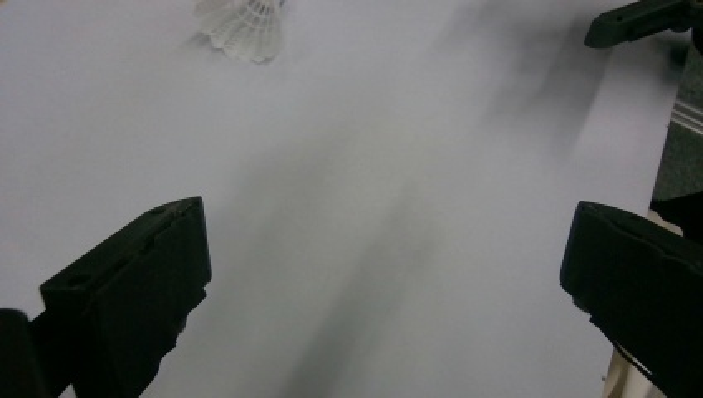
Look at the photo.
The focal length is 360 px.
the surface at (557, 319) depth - 214 millimeters
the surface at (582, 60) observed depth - 295 millimeters
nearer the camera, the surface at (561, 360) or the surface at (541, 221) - The surface at (561, 360)
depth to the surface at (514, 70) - 287 millimeters
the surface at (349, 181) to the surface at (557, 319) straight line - 153 millimeters
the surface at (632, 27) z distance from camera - 196 millimeters
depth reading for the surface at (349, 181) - 240 millimeters
